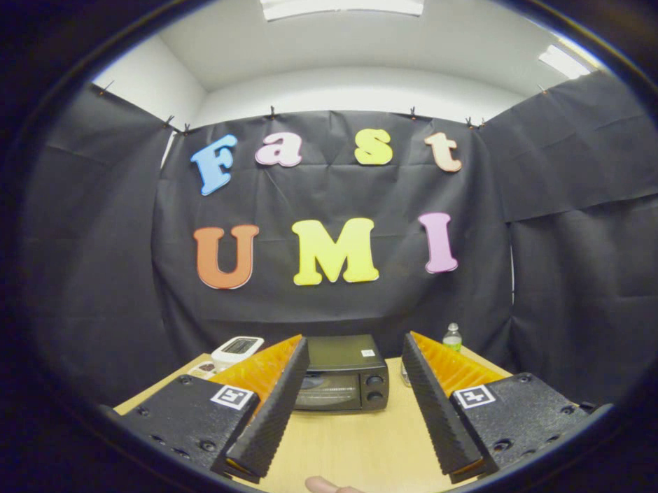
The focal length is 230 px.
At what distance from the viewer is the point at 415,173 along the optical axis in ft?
3.137

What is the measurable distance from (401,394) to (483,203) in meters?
1.008

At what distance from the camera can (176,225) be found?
88.3 cm

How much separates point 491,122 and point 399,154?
680mm

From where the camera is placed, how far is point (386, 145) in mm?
995

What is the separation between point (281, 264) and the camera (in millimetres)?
886

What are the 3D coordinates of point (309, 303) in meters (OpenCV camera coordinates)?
(-0.081, 0.253, 0.846)

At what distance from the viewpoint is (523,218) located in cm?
75.3

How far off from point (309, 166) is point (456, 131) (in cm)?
87.7

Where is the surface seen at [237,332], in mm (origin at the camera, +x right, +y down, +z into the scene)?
(-384, 395, 803)

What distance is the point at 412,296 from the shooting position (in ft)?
2.764

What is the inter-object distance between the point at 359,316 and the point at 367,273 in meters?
0.201

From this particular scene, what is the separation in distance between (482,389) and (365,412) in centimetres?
54.6

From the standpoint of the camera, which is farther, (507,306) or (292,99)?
(292,99)

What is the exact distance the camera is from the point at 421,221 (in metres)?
0.907

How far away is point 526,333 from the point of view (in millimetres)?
662

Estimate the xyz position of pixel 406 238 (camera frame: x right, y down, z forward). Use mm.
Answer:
(323, -41, 909)

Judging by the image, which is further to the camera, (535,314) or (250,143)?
(250,143)

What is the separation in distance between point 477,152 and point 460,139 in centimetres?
13.0

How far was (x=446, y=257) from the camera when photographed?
871 millimetres

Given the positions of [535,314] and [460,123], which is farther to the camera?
[460,123]
